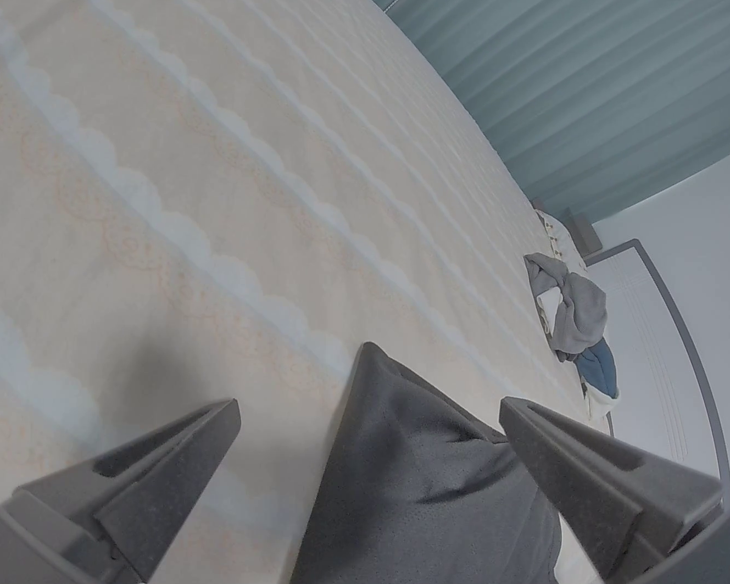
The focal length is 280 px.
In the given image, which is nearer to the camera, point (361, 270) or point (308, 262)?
point (308, 262)

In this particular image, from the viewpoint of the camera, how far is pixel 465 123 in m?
0.784

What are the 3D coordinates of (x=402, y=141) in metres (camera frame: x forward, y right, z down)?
(0.308, 0.045, -0.177)

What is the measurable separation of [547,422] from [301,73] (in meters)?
0.293

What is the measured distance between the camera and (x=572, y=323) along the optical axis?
458 millimetres

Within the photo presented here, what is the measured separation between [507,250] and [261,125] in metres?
0.458

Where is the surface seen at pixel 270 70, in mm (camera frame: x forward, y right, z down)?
(181, -76, -174)

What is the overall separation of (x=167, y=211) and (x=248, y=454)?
10.3 centimetres

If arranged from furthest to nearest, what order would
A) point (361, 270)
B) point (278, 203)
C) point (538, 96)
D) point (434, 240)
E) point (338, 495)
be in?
point (538, 96) > point (434, 240) > point (361, 270) > point (278, 203) > point (338, 495)

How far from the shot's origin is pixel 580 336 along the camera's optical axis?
462 mm

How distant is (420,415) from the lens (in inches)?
5.99

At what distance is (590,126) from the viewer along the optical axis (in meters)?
1.090

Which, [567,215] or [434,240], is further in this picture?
[567,215]

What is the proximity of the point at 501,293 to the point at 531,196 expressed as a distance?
1513 millimetres

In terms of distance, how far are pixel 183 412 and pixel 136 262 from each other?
2.26 inches

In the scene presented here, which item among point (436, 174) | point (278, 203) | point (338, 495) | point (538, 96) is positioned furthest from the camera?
point (538, 96)

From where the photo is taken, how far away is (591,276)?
124.5 centimetres

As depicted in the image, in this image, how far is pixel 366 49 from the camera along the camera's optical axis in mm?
372

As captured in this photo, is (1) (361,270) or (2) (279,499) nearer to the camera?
(2) (279,499)

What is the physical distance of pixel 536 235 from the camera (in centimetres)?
87.6

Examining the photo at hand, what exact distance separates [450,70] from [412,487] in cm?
156.4

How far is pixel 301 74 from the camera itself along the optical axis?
0.209m

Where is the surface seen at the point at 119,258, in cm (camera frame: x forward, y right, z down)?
(8.5, -9.1, -1.1)
